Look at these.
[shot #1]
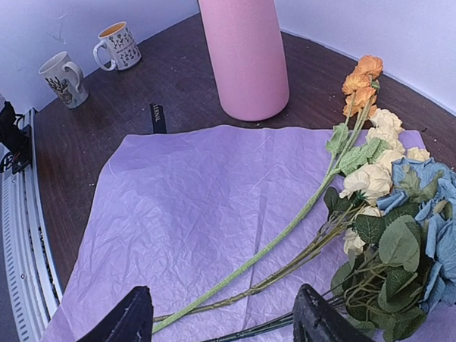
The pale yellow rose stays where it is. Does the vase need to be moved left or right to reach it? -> right
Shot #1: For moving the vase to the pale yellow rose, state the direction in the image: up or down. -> down
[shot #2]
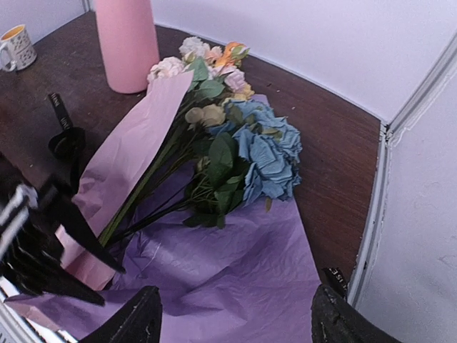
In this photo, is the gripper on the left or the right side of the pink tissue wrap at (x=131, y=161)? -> right
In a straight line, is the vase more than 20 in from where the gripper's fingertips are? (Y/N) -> N
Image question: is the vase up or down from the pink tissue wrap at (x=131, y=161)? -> up
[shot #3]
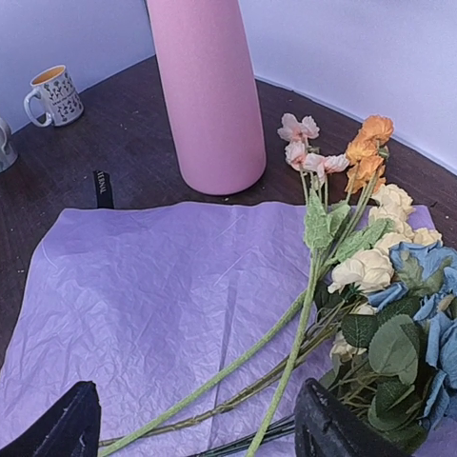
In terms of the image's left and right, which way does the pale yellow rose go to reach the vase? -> left
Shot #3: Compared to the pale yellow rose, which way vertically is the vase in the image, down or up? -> up
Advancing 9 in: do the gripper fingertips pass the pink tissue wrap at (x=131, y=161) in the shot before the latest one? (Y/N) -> Y
